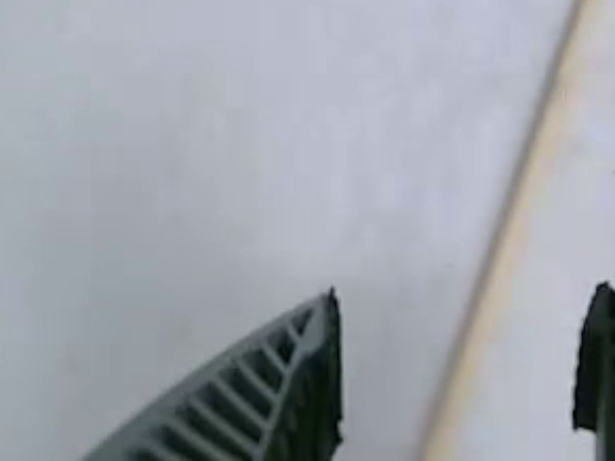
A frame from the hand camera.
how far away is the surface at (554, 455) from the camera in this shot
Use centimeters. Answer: 18.1 centimeters
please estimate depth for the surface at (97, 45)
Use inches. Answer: 10.4 inches
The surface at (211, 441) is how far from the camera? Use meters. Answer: 0.104 meters
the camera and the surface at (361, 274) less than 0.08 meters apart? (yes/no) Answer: no
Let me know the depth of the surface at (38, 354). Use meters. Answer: 0.231 meters
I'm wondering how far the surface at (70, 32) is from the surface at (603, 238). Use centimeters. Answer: 16.0 centimeters
